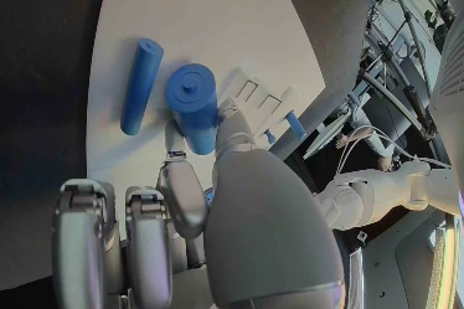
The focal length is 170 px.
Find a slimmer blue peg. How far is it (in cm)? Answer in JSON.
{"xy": [143, 83], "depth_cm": 8.1}
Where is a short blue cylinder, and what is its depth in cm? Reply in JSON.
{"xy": [192, 98], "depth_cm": 9.6}
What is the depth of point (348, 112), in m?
1.200
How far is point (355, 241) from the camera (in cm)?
221.9
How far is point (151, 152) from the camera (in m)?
0.155
